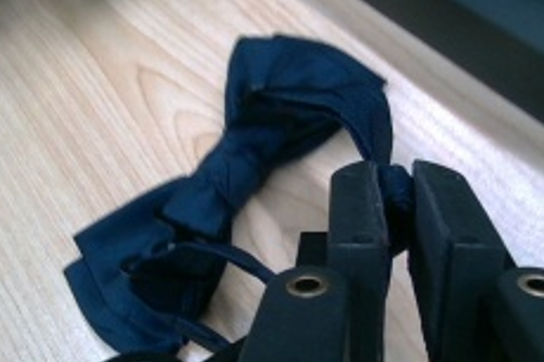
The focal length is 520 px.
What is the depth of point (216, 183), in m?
0.151
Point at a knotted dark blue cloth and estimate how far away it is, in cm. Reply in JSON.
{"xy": [159, 251], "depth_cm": 13.3}
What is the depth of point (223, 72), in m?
0.194
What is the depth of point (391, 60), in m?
0.184
